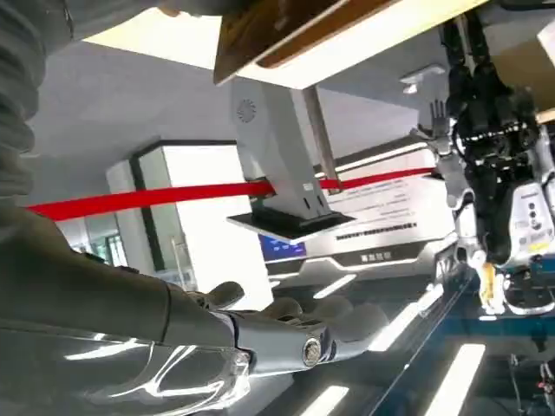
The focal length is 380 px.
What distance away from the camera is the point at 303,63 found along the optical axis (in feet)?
1.76

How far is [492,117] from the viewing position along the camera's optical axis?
5.955 feet

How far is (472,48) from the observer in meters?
1.85

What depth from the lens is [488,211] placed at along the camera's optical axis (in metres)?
1.77

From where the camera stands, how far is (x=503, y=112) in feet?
5.96

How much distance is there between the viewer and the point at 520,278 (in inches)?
73.85

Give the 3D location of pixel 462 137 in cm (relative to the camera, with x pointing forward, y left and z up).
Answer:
(183.4, -91.5, 34.9)

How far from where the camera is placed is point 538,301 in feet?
6.03

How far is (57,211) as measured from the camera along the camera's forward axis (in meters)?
0.90

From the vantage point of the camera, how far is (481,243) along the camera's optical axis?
176.8 centimetres
